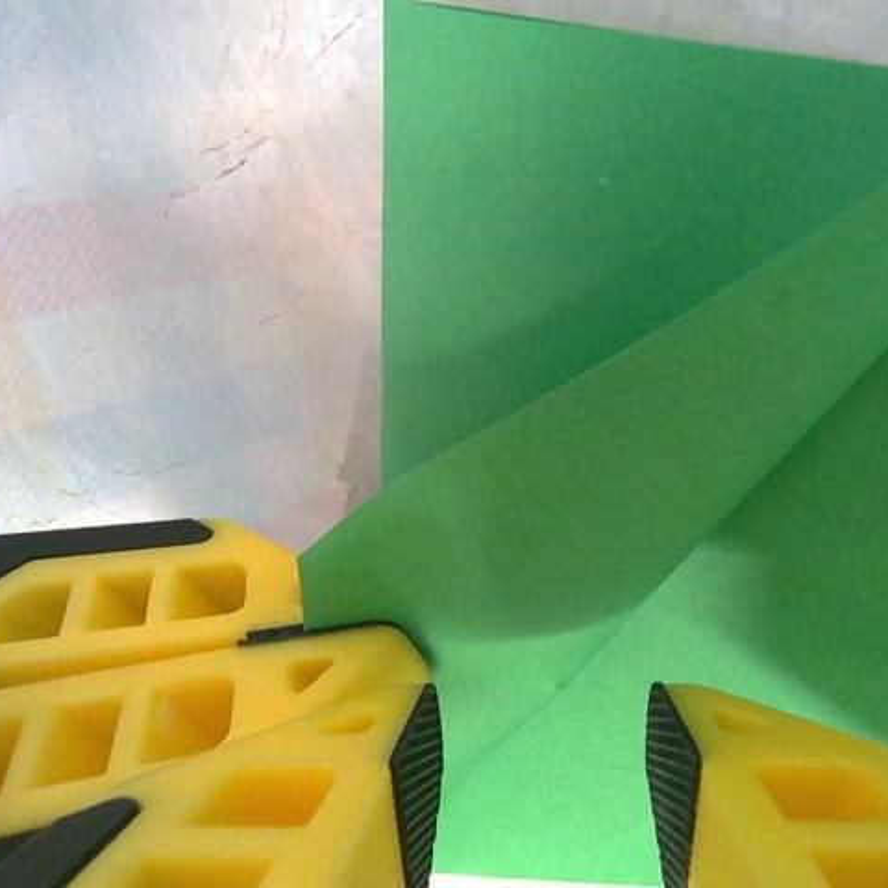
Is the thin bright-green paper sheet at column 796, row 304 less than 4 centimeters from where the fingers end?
no

